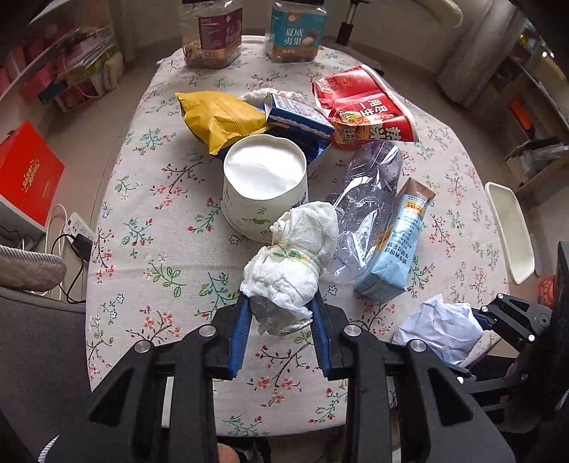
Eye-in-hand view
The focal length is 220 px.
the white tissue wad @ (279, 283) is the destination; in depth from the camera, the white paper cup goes closer
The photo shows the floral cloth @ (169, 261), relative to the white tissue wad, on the left.
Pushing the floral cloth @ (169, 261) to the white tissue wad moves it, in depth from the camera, closer
